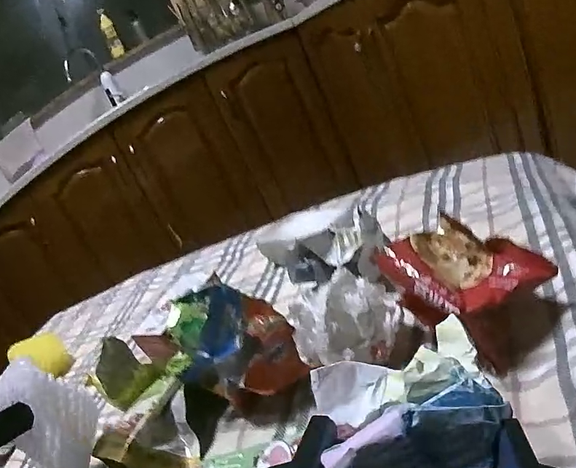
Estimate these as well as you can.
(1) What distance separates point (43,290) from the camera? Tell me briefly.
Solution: About 145.1 centimetres from the camera.
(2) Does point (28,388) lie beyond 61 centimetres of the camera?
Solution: no
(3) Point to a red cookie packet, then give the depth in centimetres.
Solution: (459,271), 21.1 centimetres
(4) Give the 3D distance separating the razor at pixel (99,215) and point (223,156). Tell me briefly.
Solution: I can't spot any razor.
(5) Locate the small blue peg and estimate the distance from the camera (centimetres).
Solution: I can't tell, because I don't see any small blue peg.
